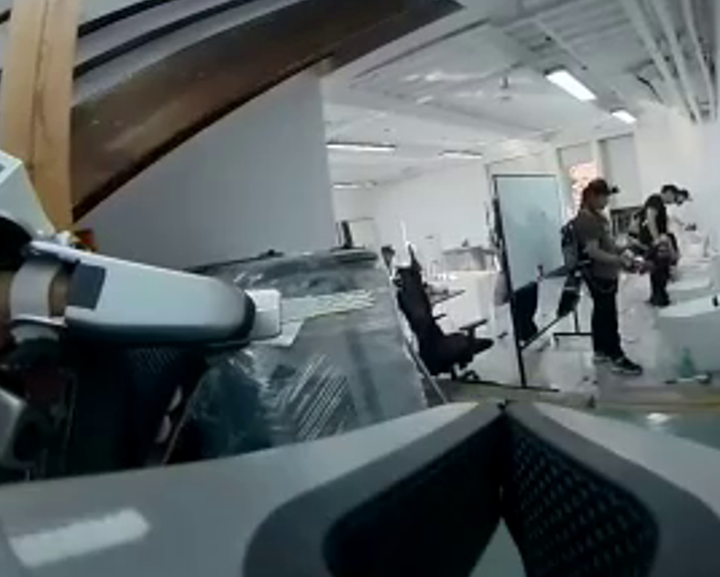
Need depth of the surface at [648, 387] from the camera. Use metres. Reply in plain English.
The depth of the surface at [648, 387] is 2.409 m.

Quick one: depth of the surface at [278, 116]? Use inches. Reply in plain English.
In this image, the depth of the surface at [278, 116] is roughly 106.9 in.

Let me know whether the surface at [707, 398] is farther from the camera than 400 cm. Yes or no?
no

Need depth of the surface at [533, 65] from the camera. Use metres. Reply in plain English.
In this image, the depth of the surface at [533, 65] is roughly 2.963 m.

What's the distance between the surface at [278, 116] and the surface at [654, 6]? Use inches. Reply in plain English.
Taking depth into account, the surface at [278, 116] and the surface at [654, 6] are 99.3 in apart.

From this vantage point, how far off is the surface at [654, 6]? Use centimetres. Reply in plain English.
The depth of the surface at [654, 6] is 152.6 cm.

